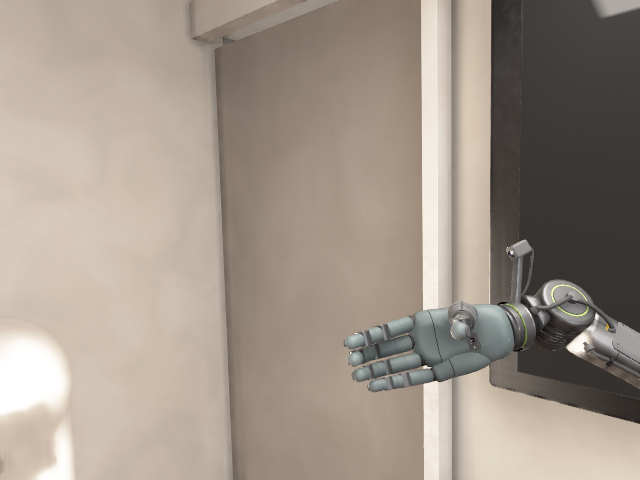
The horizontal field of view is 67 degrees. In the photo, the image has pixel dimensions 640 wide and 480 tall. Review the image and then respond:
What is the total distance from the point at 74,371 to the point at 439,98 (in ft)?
5.260

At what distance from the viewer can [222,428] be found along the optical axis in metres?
2.322

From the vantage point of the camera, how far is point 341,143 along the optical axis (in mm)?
1729

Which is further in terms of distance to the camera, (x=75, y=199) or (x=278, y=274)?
(x=278, y=274)

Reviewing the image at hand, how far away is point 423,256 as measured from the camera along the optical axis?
1396 millimetres

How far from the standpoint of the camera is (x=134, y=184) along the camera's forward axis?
1.955 metres

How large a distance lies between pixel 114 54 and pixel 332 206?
1033 mm

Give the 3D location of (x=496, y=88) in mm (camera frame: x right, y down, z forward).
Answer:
(421, -361, 1156)

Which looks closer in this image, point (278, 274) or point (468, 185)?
point (468, 185)

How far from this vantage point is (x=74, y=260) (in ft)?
5.907

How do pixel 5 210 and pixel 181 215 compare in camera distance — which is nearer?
pixel 5 210

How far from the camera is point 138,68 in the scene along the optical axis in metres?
1.946

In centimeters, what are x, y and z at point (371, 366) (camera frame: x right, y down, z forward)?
(6.3, 15.6, 59.7)

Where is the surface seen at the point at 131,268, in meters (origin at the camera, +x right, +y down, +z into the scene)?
(-0.762, 0.115, 1.961)

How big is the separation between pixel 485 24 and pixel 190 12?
4.396ft

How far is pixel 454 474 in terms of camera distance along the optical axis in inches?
58.59

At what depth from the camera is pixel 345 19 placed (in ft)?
5.482

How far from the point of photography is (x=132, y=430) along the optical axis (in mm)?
1994

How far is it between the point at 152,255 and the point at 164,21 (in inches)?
38.38

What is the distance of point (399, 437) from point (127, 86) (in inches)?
65.59

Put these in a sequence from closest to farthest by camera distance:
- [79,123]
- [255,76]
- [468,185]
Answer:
[468,185]
[79,123]
[255,76]

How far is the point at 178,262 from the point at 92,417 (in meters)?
0.687

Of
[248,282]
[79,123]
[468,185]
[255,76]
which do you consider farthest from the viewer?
[248,282]
